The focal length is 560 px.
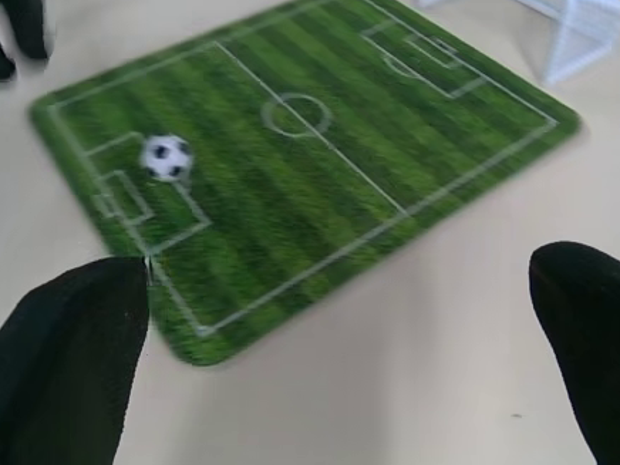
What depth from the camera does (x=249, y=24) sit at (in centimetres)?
36.1

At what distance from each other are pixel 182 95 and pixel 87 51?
82 mm

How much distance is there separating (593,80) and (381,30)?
0.127 metres

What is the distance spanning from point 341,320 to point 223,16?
0.239 m

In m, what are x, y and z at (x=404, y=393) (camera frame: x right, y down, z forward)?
(0.034, 0.057, 0.201)

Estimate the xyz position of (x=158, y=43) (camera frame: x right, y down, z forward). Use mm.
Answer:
(-94, -117, 351)

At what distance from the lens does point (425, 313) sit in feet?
0.726

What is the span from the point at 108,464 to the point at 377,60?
29.0 cm

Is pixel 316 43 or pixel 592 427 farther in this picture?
pixel 316 43

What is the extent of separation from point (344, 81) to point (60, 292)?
0.265 metres

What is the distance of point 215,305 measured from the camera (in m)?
0.226

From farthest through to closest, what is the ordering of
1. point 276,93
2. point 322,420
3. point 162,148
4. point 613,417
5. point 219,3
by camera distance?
1. point 219,3
2. point 276,93
3. point 162,148
4. point 322,420
5. point 613,417

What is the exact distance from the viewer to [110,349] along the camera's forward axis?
3.28 inches

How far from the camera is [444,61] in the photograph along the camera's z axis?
1.073 feet

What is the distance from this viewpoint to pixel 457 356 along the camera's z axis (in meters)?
0.209

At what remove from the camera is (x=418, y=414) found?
195 millimetres

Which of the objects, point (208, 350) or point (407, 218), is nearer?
point (208, 350)

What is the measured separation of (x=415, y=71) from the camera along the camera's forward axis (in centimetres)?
32.2

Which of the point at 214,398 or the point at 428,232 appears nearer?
the point at 214,398

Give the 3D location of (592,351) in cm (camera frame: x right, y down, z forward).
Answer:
(4.1, 1.8, 8.2)

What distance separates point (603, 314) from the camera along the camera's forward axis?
0.078m

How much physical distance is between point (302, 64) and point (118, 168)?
123mm

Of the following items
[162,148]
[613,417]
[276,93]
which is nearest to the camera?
[613,417]
